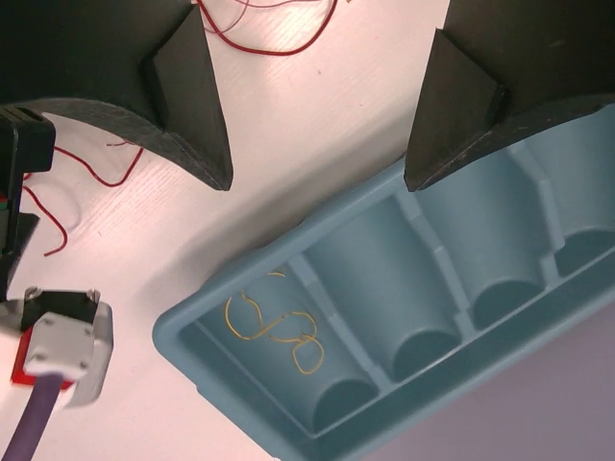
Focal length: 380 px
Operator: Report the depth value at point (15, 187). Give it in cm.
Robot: about 14.2cm
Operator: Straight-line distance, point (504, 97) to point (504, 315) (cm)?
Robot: about 44.7cm
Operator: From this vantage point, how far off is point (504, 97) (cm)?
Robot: about 7.8cm
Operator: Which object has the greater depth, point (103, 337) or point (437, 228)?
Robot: point (437, 228)
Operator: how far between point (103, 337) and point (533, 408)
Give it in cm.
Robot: about 48.3cm
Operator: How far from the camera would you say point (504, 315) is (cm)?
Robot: about 45.3cm
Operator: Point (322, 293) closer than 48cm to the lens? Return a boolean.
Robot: true
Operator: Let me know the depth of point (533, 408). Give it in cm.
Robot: about 43.3cm
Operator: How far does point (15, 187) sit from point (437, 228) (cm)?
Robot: about 36.6cm
